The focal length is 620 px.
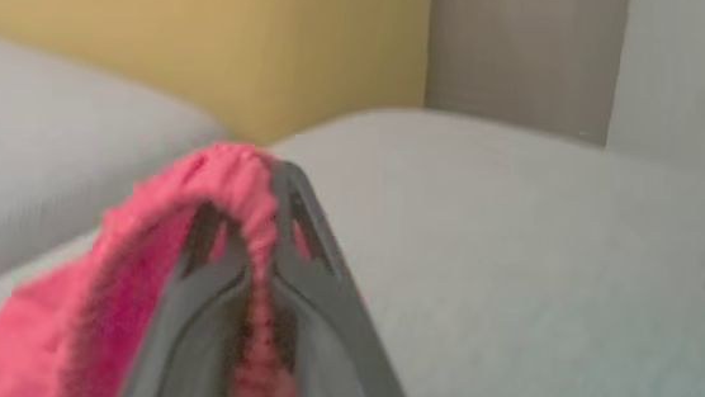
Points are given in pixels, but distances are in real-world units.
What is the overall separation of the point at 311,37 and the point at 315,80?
2.10 inches

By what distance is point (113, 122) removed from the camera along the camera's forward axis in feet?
2.136

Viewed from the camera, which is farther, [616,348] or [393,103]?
[393,103]

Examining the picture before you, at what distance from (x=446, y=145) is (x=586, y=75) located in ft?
1.539

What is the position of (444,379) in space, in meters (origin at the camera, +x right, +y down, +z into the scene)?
(0.041, 0.083, 0.306)

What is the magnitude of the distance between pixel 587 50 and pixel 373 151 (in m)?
0.503

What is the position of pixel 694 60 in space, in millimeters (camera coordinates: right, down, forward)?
(513, -212, 997)

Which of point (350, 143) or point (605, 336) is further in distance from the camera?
point (350, 143)

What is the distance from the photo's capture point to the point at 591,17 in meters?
0.882

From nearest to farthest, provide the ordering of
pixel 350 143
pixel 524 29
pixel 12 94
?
pixel 350 143
pixel 12 94
pixel 524 29

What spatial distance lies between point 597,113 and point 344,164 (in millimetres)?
657

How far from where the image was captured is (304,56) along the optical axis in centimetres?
71.8

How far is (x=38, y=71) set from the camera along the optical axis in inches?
30.87

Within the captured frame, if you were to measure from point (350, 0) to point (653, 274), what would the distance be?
1.521 feet

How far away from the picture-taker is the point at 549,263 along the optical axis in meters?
0.398

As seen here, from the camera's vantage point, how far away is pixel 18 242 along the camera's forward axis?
511 millimetres

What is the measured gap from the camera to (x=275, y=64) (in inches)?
28.40

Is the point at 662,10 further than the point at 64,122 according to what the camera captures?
Yes

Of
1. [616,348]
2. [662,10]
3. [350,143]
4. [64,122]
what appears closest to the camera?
[616,348]

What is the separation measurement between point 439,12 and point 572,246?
1.938 ft

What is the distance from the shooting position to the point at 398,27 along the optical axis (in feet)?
2.707

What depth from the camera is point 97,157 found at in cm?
59.1

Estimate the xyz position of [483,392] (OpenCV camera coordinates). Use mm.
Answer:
(58, 87, 302)
